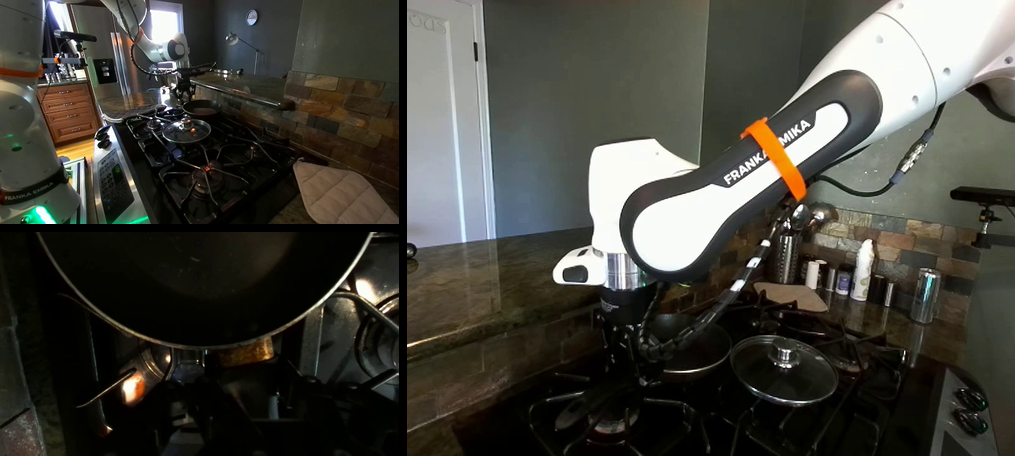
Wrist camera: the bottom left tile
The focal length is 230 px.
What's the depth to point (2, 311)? I'd say 23.6 cm.
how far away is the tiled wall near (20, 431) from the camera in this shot The camera is 26.0 cm from the tiled wall near (20, 431).
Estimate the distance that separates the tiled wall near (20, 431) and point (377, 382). Just about 36.7 cm.
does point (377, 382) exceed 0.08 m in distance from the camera yes
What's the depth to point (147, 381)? It's about 26.6 cm away.
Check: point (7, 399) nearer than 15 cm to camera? no
